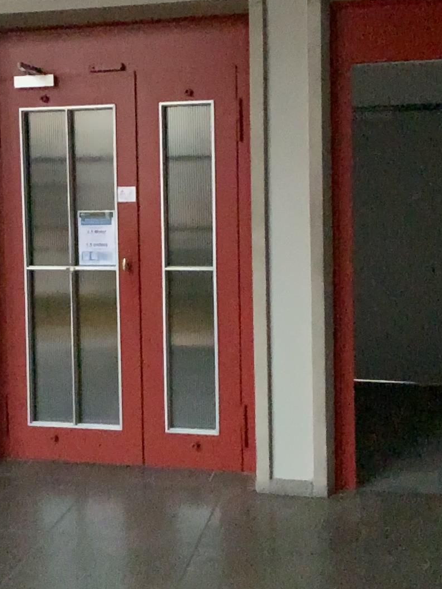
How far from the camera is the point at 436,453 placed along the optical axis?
4910mm

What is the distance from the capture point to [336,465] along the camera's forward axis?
440 centimetres

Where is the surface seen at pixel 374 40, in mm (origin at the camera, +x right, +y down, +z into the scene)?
(727, -1203, 4157)

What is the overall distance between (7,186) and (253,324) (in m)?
1.54

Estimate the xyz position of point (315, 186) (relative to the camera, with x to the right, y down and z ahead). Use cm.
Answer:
(45, -51, 421)

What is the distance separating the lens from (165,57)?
451cm

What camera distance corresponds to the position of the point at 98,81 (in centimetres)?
459

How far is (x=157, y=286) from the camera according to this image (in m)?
4.69

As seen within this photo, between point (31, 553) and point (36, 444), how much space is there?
1262 millimetres

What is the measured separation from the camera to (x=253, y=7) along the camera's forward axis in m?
4.19

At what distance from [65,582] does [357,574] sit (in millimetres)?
1113

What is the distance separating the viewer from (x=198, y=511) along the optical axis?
413 cm

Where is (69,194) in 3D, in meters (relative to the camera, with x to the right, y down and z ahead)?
(-0.81, -0.54, 4.71)

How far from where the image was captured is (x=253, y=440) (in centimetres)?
463

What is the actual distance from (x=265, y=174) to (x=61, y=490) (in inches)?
73.4

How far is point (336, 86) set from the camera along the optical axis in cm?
418
